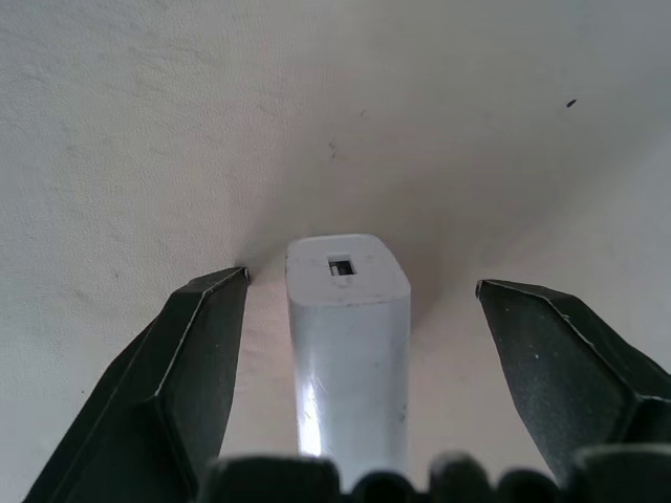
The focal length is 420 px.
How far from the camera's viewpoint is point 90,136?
9.4 centimetres

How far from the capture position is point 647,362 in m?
0.064

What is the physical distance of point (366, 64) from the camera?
9.5 centimetres

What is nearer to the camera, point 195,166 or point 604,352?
point 604,352

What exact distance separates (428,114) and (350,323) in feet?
0.184

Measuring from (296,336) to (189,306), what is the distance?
2.1 cm

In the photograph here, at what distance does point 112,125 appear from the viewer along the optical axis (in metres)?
0.094

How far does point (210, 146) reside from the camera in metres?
0.098

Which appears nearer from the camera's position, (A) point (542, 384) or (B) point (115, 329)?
(A) point (542, 384)

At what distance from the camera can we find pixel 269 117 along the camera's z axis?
97mm

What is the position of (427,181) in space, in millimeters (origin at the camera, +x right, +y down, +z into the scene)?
(25, -18, 107)

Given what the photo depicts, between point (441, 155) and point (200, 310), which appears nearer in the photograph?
point (200, 310)

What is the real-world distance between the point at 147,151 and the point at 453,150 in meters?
0.074

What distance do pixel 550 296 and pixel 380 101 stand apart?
0.057m

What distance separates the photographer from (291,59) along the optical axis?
93mm

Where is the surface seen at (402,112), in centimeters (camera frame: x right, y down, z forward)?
(1.7, -3.3, 10.0)

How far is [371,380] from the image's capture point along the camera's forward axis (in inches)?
3.20

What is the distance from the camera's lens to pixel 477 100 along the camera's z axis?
10.1 cm

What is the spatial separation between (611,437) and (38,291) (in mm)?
126

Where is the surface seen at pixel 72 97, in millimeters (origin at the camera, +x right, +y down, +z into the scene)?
(-57, -34, 91)

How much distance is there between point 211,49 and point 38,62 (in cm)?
3.7
